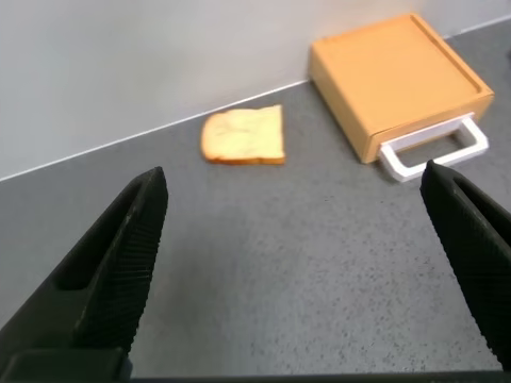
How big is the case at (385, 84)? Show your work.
Physical size: about 20.9 cm
Opposite edges: (328, 108), (458, 55)
Size in pixels = sqrt((458 - 328)^2 + (108 - 55)^2) = 140 px
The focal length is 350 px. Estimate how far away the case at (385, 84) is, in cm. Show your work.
Distance = focal length * physical size / size in pixels = 350 * 20.9 / 140 = 52.2 cm
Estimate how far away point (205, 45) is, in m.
0.51
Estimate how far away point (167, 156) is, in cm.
57.5
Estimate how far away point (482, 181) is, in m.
0.50
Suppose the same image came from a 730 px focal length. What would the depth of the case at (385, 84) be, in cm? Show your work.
Distance = focal length * physical size / size in pixels = 730 * 20.9 / 140 = 109.0 cm
